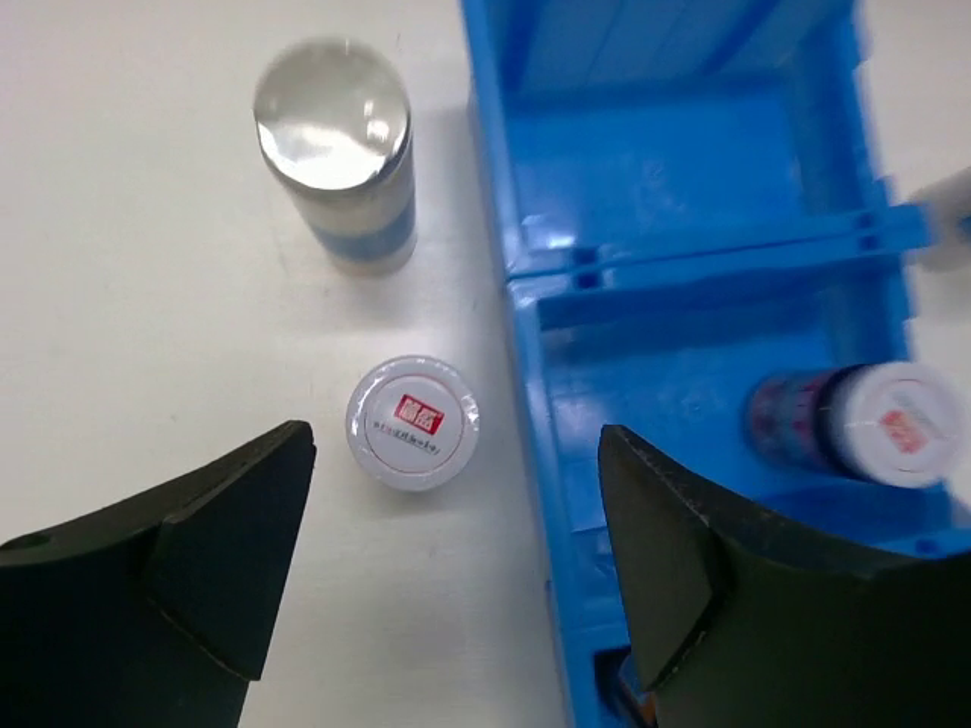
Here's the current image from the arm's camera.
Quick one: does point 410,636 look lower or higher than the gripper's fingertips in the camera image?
Point 410,636 is lower in the camera image.
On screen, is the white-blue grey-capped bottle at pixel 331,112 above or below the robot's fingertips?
The white-blue grey-capped bottle at pixel 331,112 appears above the robot's fingertips in the photo.
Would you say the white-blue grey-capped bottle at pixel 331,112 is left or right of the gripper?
Left, judging by the image.
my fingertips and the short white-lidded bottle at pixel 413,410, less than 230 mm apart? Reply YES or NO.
YES
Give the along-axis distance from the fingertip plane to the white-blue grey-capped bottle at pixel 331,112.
Something like 129 mm.
